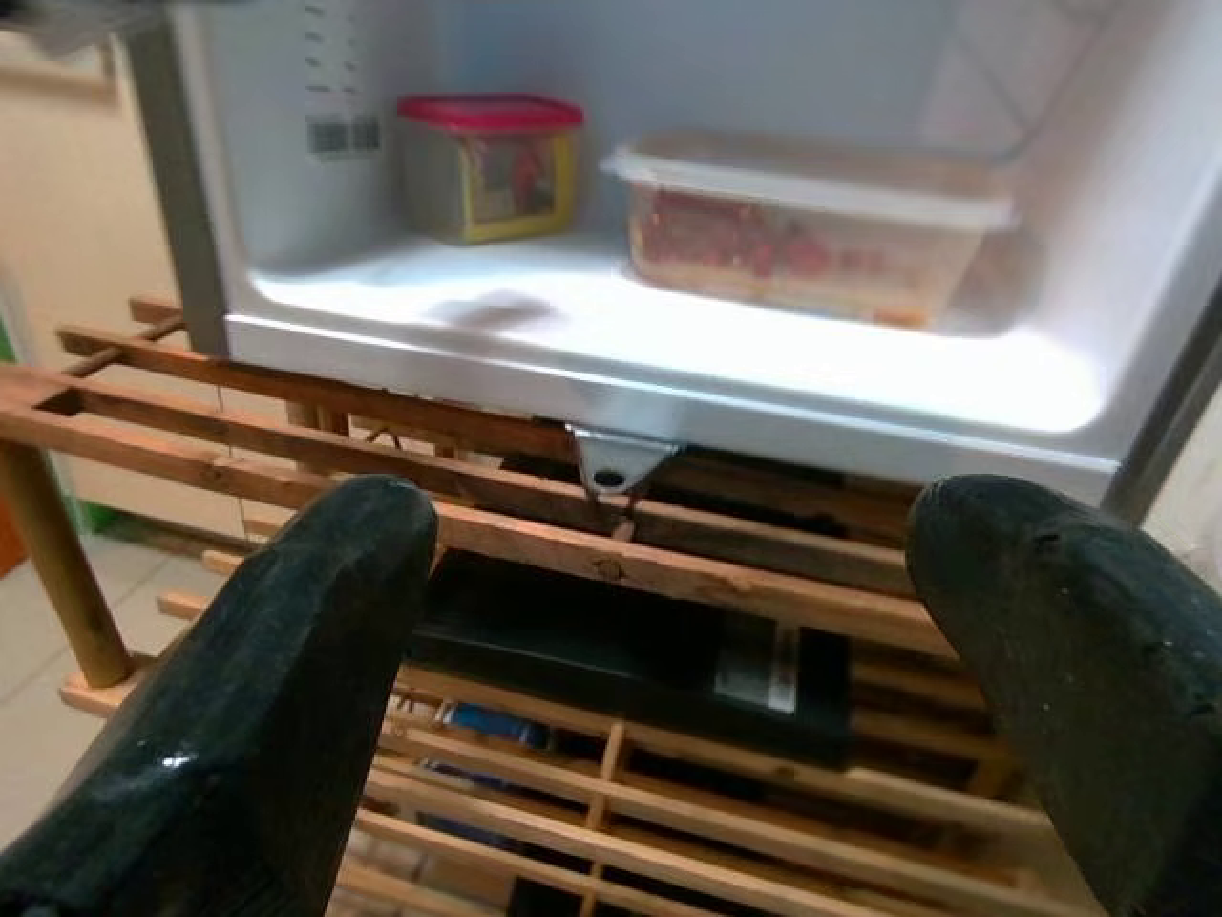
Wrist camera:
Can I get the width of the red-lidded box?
The real width of the red-lidded box is roughly 9.9 centimetres.
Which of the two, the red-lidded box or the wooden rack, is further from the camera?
As for the red-lidded box and the wooden rack, the farther away is the red-lidded box.
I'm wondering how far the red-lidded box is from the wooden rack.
A straight line from the wooden rack to the red-lidded box would be 23.9 centimetres long.
